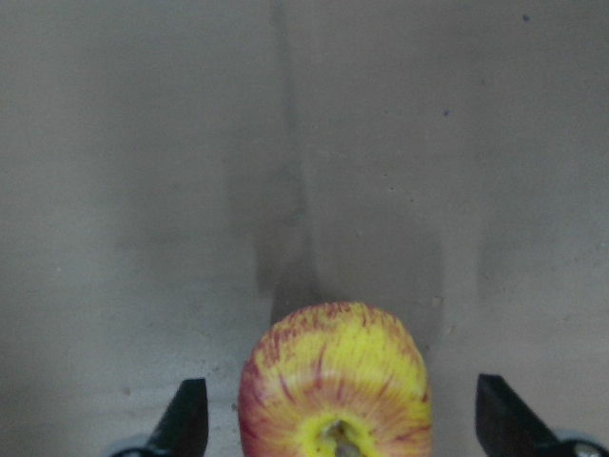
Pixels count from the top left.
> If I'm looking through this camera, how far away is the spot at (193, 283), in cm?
Roughly 18.5 centimetres.
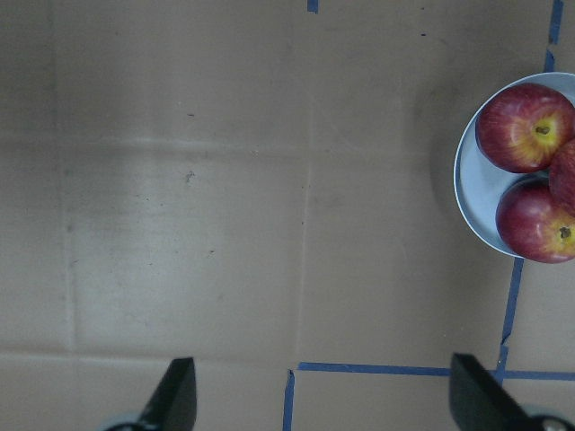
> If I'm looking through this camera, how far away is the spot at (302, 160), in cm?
Roughly 41.7 centimetres.
